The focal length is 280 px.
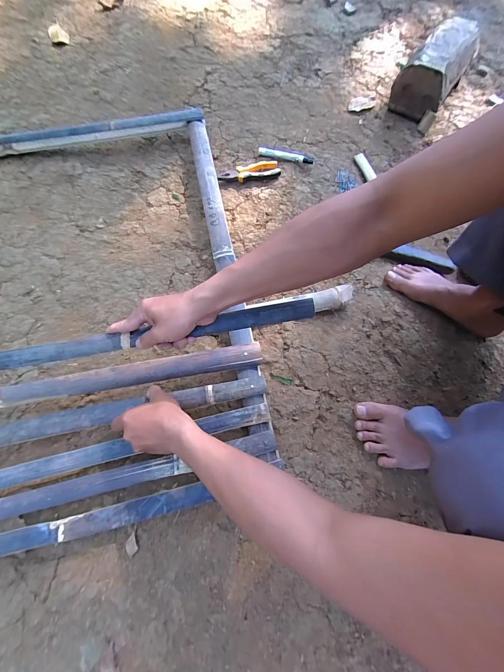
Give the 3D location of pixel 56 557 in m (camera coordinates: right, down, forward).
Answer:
(-0.322, 0.364, 0.467)

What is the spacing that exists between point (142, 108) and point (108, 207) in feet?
1.185

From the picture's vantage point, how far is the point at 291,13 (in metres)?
0.966

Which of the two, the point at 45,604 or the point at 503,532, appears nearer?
the point at 503,532

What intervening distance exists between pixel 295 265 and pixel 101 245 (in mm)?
517

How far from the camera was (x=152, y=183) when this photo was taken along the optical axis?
2.292 feet

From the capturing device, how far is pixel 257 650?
44.0 cm

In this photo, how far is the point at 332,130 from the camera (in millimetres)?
787

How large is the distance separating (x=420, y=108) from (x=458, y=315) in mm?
606

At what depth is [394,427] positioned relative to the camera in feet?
1.700

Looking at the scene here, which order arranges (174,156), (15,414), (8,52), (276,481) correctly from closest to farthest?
(276,481), (15,414), (174,156), (8,52)

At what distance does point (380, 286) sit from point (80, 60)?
1090mm

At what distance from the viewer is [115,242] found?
2.147 ft

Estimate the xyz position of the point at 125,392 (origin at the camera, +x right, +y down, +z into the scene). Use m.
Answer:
(-0.246, 0.110, 0.552)

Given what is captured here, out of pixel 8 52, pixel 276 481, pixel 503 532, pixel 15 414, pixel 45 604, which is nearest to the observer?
pixel 503 532

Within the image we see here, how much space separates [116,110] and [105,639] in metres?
1.157

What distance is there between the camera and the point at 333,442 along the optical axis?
52.8 cm

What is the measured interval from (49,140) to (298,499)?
938mm

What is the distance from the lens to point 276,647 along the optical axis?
1.437 feet

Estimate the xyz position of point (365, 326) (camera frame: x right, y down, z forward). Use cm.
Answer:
(23.4, -2.0, 58.6)

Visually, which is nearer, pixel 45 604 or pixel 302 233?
pixel 302 233

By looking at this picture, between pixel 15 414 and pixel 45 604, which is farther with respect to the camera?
pixel 15 414

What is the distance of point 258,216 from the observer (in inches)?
26.84
